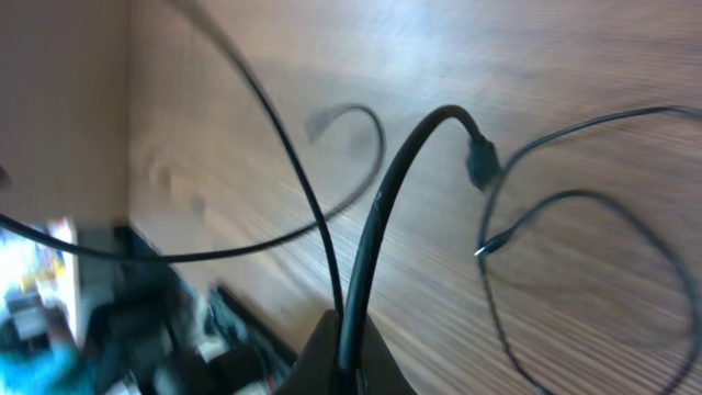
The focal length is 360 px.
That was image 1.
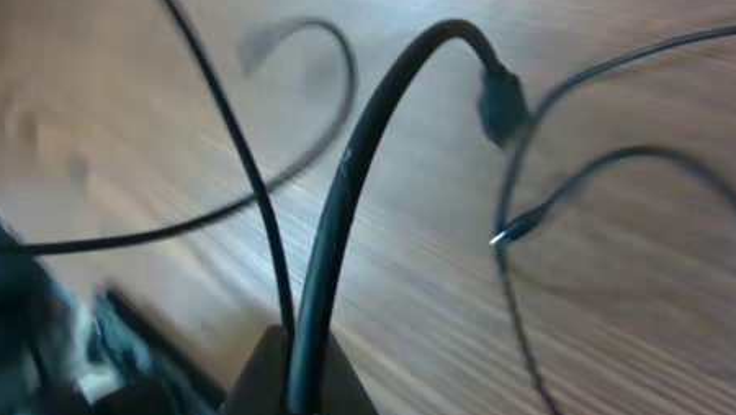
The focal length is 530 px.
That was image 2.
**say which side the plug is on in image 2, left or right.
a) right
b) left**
a) right

